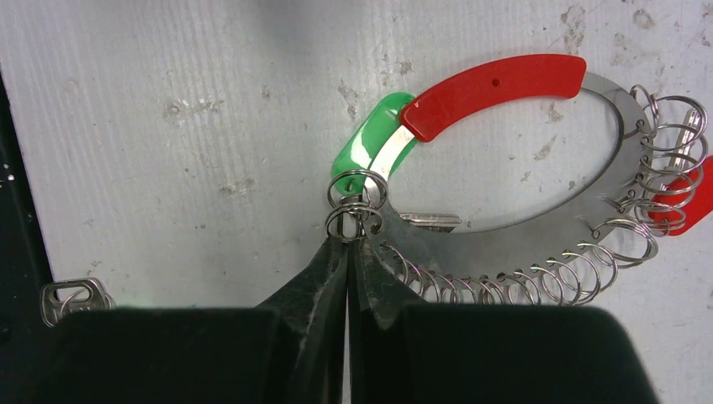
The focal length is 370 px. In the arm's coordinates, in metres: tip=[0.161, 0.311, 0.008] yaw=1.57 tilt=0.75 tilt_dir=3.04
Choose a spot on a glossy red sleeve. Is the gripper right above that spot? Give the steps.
Glossy red sleeve: at (496, 83)
Going straight down, the gripper lands at: (345, 242)
Error right in the picture ≈ 0.061 m
Error up in the picture ≈ 0.065 m
Picture right, in the arm's axes = (cos(yaw), sin(yaw)) = (cos(1.57), sin(1.57)) = (0.001, 1.000)
Picture up, in the arm's axes = (-sin(yaw), cos(yaw)) = (-1.000, 0.001)
Move = error right × picture right + error up × picture up = 0.061 × (0.001, 1.000) + 0.065 × (-1.000, 0.001) = (-0.065, 0.061) m
New position = tip + move = (0.161, 0.311) + (-0.065, 0.061) = (0.096, 0.372) m
Length of the move = √((-0.065)² + 0.061²) = 0.089 m
Lined up (within 0.02 m)? 0.089 ≥ 0.02, so no
